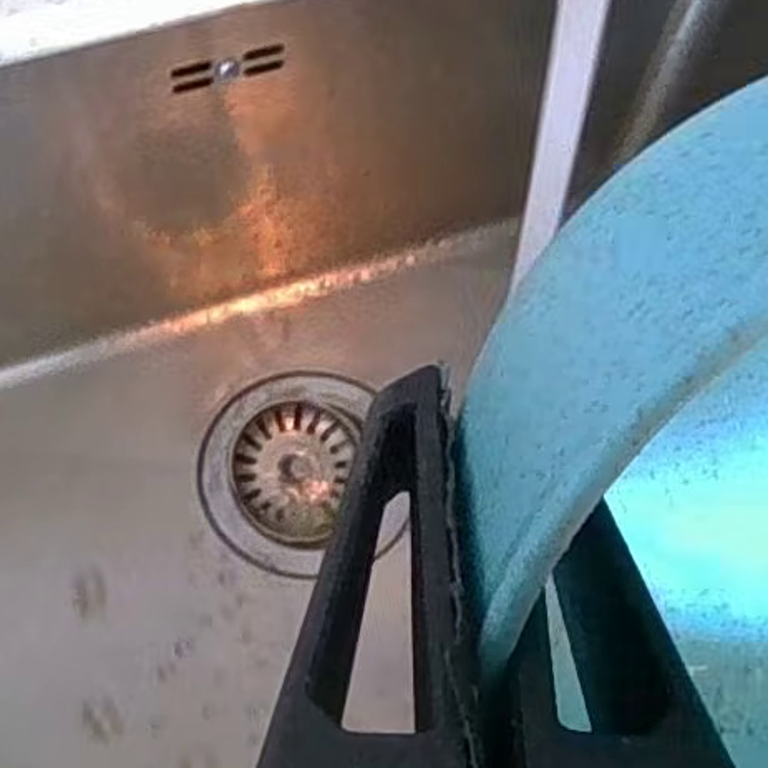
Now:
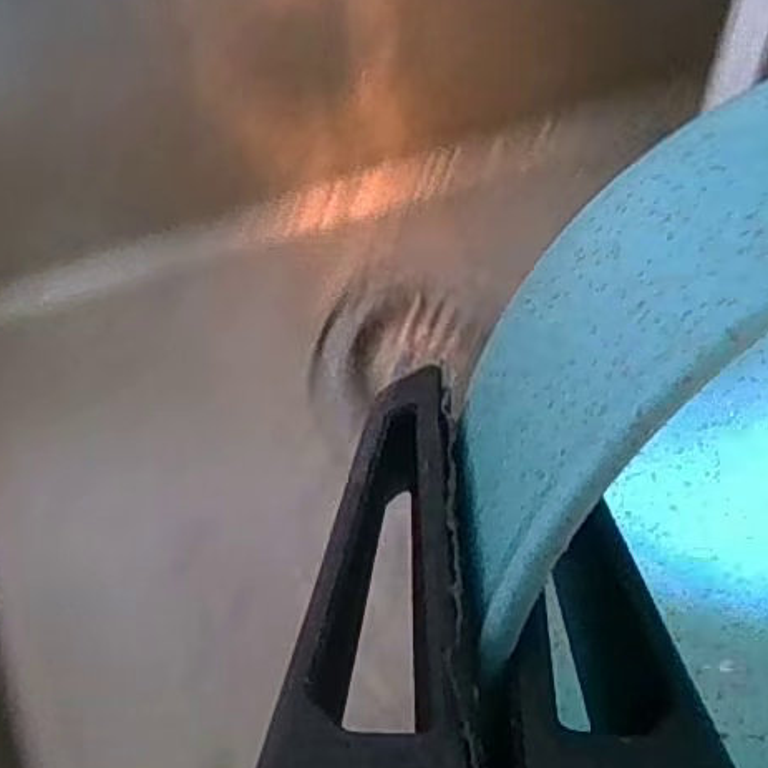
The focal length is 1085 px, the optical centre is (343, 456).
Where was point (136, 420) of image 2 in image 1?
[27, 520]
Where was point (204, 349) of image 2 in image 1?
[95, 450]
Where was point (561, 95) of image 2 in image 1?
[431, 209]
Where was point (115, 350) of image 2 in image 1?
[6, 453]
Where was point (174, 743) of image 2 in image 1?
out of view
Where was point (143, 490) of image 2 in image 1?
[33, 589]
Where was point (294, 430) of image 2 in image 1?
[182, 527]
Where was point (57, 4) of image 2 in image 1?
out of view
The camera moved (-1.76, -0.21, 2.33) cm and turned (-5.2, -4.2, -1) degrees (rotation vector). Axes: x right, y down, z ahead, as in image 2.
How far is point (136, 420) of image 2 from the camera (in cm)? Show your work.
Same point in image 1: (27, 520)
Lens distortion: small
Corrected for the turn = (27, 520) rotated by (5.2, 4.2, 1) degrees = (112, 416)
Parallax in x = 112 − 136 = -24 px
Pixels from centre = 112 − 343 = -231 px
Depth = (focal length × move right − pixels from centre × move ahead) / parallax = (1085 × (-1.76) − (-231) × 2.33) / (-24) = (-1909.6 − (-538.23)) / (-24) = -1371.37 / (-24) = 57.1 cm
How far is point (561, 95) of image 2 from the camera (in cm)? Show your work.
Same point in image 1: (431, 209)
Lens distortion: small
Corrected for the turn = (431, 209) rotated by (5.2, 4.2, 1) degrees = (520, 103)
Parallax in x = 520 − 561 = -41 px
Pixels from centre = 520 − 343 = 177 px
Depth = (focal length × move right − pixels from centre × move ahead) / parallax = (1085 × (-1.76) − 177 × 2.33) / (-41) = (-1909.6 − 412.41) / (-41) = -2322.01 / (-41) = 56.6 cm
